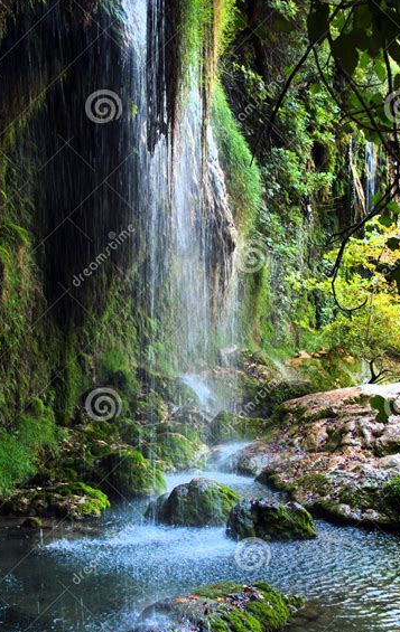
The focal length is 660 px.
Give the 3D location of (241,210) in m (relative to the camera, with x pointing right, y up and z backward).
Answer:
(0.84, 2.15, -13.59)

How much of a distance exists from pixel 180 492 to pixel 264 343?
8577 millimetres

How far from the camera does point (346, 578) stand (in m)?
5.44

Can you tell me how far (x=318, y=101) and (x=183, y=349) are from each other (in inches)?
290

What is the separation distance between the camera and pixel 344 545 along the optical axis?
6.53 meters

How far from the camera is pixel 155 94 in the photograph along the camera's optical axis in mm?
7167

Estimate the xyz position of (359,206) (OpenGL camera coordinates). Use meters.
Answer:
(4.49, 3.09, -18.92)

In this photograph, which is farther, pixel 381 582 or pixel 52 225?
pixel 52 225

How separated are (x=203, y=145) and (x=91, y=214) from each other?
205cm

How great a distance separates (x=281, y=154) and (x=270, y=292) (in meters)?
3.25

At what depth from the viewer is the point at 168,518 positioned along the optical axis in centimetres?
723

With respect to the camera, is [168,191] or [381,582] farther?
[168,191]

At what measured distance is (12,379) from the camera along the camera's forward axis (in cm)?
854

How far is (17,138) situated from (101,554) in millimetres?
4706

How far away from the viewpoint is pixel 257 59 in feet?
48.8

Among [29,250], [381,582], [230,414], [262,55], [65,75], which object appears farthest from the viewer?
[262,55]

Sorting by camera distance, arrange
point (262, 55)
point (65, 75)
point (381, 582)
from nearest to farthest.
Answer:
point (381, 582), point (65, 75), point (262, 55)

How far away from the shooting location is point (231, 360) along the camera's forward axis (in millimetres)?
14144

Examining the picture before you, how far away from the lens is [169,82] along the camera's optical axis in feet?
23.5

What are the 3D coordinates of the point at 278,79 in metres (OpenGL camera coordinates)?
(1.74, 5.24, -14.93)

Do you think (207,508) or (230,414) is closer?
(207,508)

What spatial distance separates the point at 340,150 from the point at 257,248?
562 centimetres

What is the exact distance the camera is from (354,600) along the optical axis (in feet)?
16.2
